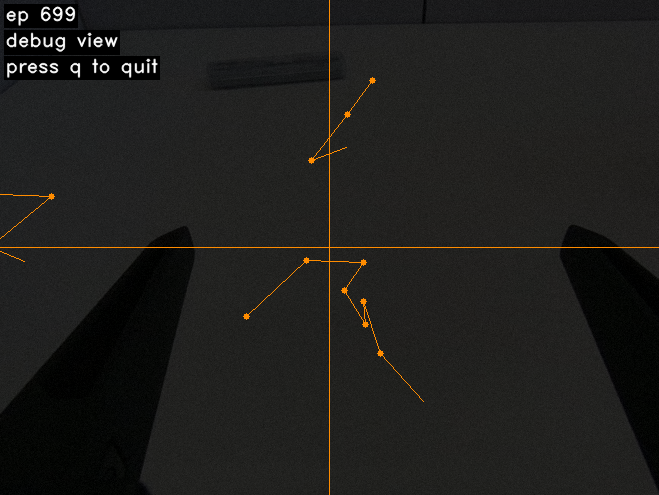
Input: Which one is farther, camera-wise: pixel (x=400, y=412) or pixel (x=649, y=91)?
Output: Pixel (x=649, y=91)
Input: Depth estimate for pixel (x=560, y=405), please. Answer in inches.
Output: 7.5 in
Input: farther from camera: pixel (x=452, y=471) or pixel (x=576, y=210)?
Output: Pixel (x=576, y=210)
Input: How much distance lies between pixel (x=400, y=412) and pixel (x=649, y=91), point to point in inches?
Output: 15.4 in
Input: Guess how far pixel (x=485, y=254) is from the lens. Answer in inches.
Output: 10.4 in
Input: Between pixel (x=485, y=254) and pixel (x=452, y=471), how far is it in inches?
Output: 4.9 in
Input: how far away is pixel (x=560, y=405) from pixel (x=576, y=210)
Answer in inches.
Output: 5.6 in
